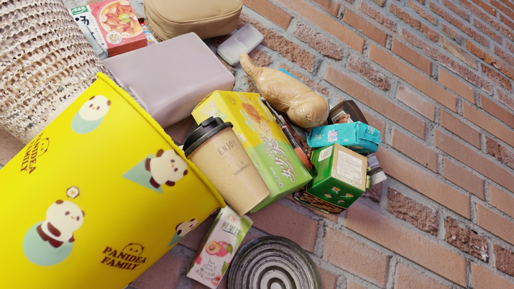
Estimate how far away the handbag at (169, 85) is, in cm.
67.0
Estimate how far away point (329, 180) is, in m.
0.685
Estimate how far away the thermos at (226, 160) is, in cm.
55.9
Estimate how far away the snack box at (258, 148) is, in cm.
67.3
